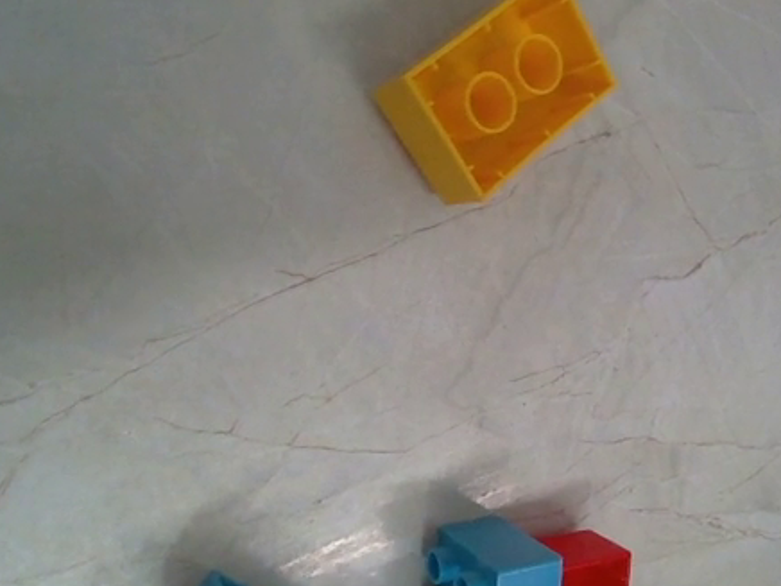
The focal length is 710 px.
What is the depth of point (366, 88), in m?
0.165
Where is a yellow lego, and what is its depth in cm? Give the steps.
Position in the image: (491, 97)
Endpoints: (413, 157), (589, 31)
Apparent span = √((589 − 413)² + (157 − 31)²) = 216 px
Real span ≈ 5.1 cm
Distance from the camera = focal length × real span / apparent span = 710 × 5.1 / 216 = 16.8 cm
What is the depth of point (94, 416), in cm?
14.7
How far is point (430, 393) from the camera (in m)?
0.185
